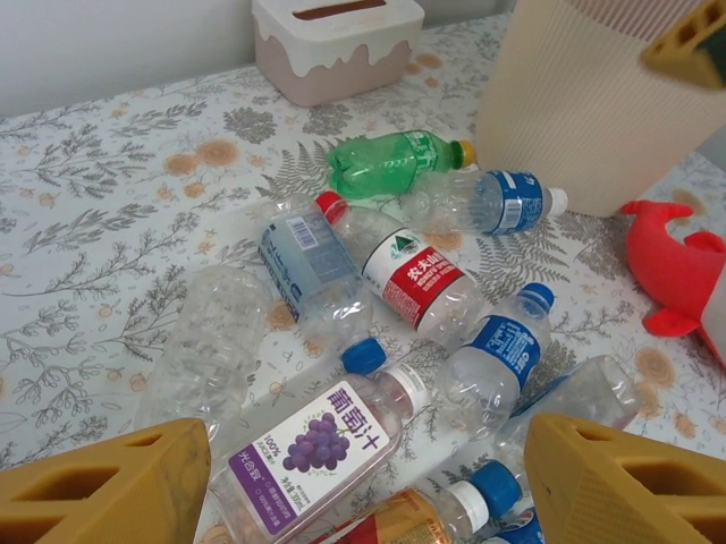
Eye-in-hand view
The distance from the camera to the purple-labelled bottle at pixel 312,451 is 29cm.
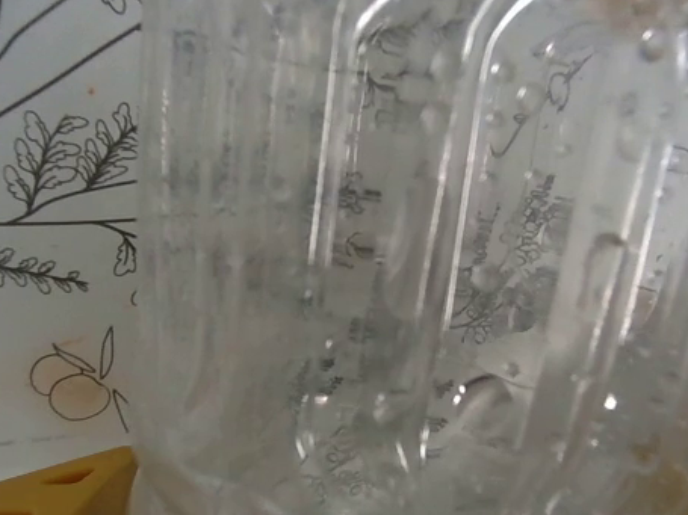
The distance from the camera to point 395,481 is 11cm.
